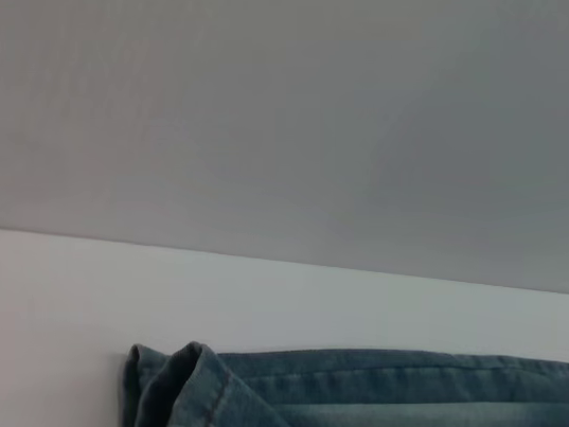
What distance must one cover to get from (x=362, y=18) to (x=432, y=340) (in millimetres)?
234

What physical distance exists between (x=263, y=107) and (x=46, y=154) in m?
0.11

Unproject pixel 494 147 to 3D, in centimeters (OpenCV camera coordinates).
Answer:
(12.9, -4.0, 40.1)

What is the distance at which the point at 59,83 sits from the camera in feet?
0.98

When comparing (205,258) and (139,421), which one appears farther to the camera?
(205,258)

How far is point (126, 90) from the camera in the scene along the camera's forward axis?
0.31m

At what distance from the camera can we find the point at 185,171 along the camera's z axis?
1.176 feet

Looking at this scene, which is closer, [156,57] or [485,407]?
[156,57]

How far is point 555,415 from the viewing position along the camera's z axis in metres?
0.45

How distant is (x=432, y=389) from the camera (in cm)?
41.0

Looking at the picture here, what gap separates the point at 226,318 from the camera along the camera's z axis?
37.6cm

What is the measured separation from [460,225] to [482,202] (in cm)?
2.4

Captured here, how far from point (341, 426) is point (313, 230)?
0.413ft

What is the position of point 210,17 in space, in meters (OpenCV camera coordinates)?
(-0.033, -0.087, 0.291)

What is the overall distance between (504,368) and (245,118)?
0.863ft

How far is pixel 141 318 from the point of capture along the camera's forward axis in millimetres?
350

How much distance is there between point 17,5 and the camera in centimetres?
26.6

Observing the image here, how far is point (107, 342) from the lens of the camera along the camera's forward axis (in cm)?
33.0

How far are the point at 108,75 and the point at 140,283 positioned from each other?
0.12 meters

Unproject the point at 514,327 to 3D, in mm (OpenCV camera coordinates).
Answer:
(177, 89, 501)
